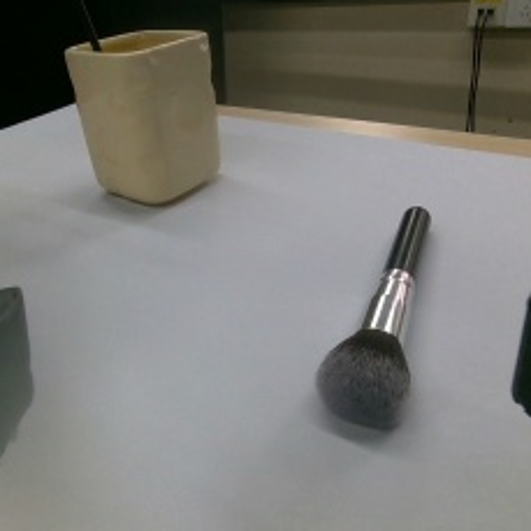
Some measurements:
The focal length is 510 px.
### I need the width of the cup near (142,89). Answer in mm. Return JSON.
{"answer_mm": 96}

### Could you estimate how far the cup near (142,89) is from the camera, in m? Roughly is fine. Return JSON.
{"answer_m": 0.32}

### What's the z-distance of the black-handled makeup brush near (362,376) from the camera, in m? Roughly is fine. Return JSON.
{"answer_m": 0.18}

